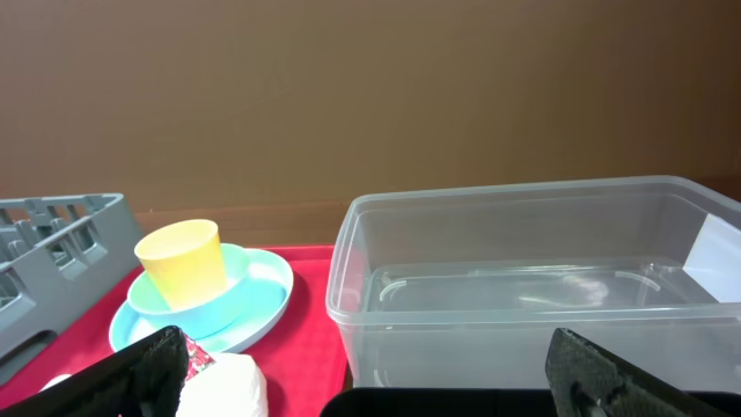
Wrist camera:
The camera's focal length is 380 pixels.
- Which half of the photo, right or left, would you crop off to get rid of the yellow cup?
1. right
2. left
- 2.
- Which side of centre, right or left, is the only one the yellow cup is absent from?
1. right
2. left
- 1.
